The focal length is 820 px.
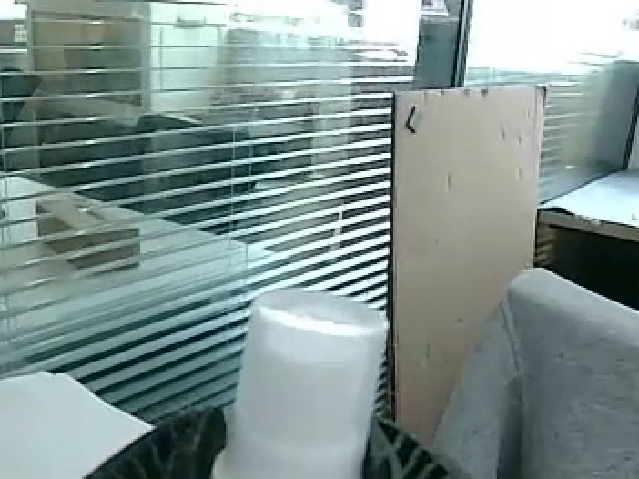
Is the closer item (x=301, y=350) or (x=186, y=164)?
(x=301, y=350)

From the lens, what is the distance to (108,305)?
97.4cm

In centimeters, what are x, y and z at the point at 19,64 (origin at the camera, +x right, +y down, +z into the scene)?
(-29.8, -17.3, 82.8)

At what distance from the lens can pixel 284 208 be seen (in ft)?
3.919

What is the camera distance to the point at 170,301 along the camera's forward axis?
41.28 inches

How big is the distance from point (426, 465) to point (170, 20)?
91.1 cm

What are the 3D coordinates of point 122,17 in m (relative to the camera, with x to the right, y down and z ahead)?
(-0.214, -0.241, 0.914)

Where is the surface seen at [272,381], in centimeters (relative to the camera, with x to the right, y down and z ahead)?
(-0.7, 2.2, 12.5)

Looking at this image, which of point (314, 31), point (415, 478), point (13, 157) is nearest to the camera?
point (415, 478)

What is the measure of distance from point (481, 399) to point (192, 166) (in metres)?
0.561

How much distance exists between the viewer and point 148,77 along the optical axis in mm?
958

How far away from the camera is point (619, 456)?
533mm

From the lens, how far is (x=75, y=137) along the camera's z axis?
89.4 centimetres

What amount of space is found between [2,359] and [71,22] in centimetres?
36.2

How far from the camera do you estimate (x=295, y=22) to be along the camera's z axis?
44.54 inches

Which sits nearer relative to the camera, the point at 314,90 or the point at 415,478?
the point at 415,478

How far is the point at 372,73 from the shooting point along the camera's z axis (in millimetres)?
1300

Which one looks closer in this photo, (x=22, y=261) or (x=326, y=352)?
(x=326, y=352)

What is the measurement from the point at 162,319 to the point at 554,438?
1.979ft

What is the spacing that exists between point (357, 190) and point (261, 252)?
23.2 centimetres

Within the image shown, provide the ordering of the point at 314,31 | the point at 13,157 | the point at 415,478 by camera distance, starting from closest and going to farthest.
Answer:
the point at 415,478, the point at 13,157, the point at 314,31

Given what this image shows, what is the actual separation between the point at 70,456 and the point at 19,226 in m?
0.279

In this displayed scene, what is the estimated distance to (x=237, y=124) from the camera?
1087 millimetres
